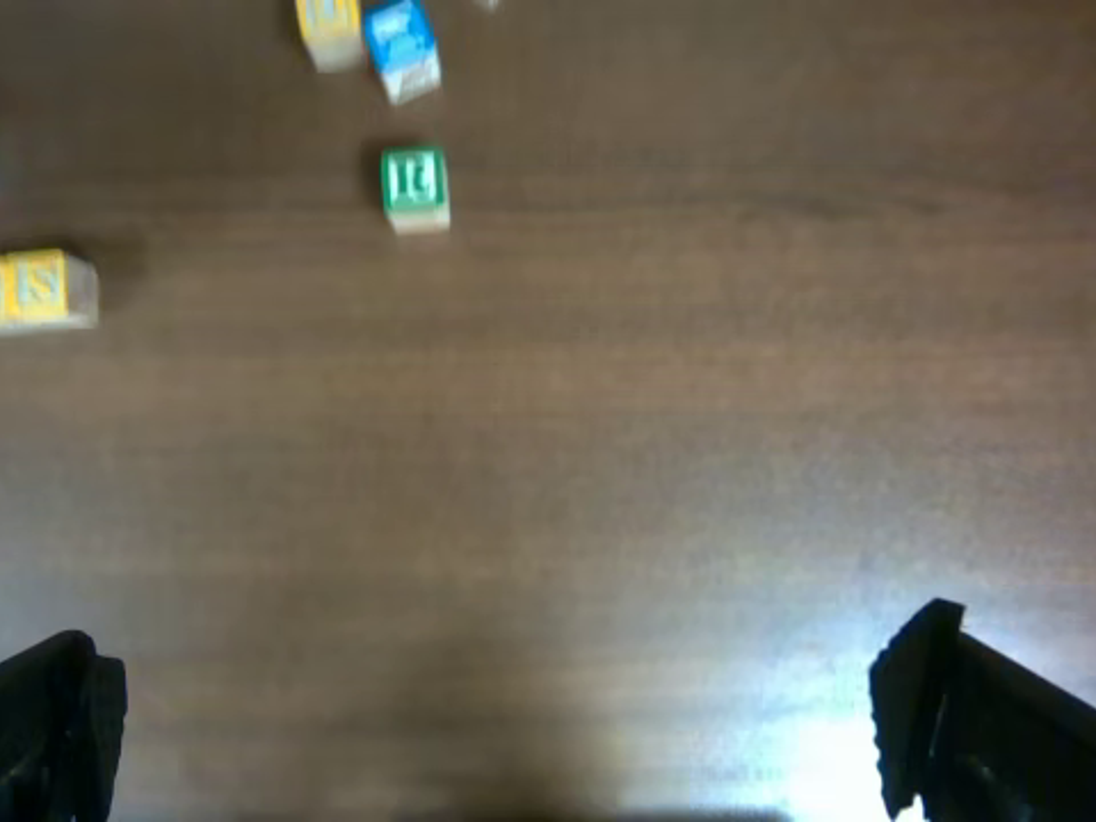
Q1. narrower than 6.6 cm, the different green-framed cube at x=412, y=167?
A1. yes

